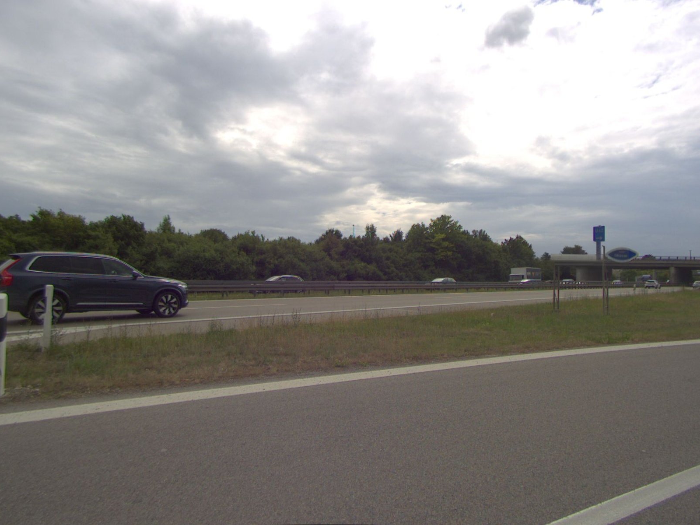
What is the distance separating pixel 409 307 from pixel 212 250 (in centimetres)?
3022

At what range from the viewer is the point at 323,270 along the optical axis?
179ft

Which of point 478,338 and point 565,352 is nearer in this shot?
point 565,352

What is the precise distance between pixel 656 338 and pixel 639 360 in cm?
301

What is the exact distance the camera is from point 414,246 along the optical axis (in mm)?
72673

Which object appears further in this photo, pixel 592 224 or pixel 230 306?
pixel 592 224

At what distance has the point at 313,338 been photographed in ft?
28.2

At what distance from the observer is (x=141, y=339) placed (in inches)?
296

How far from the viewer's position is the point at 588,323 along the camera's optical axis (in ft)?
41.5

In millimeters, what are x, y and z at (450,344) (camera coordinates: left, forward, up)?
(-1901, 8232, -1489)

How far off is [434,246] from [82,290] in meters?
66.9

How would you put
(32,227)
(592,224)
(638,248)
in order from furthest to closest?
(32,227)
(592,224)
(638,248)

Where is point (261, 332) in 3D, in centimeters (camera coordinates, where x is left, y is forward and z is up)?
(188, 905, -142)

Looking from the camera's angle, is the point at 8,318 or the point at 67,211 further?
the point at 67,211

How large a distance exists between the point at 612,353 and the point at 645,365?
0.80 meters

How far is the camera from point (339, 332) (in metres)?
9.50

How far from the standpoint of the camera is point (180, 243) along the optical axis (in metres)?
43.4

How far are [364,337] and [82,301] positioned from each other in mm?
7418

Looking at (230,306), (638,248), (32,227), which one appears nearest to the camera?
(230,306)

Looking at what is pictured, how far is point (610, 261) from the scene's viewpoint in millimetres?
17304

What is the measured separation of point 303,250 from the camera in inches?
2171

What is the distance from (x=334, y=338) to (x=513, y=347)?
3.40m

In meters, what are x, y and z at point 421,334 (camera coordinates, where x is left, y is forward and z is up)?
(-1.63, 10.00, -1.60)
